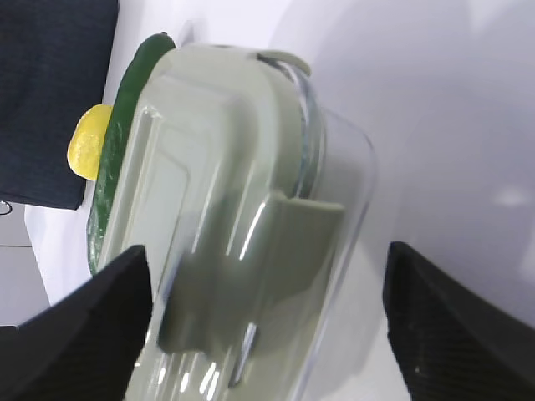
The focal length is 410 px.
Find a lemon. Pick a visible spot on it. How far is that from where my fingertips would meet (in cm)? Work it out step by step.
Where the fingertips would meet: at (265, 271), depth: about 12.1 cm
Lemon: at (84, 152), depth: about 32.0 cm
Forward = object depth - fingertip depth = 32.0 - 12.1 = 19.9 cm
Right of the fingertips: about -14.2 cm
Down from the fingertips: about -5.1 cm
Distance = sqrt(forward^2 + right^2 + down^2) = sqrt(19.9^2 + (-14.2)^2 + (-5.1)^2) = 25.0 cm
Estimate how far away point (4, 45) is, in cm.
35.5
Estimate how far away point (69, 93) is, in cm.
39.9
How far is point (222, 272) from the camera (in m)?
0.10
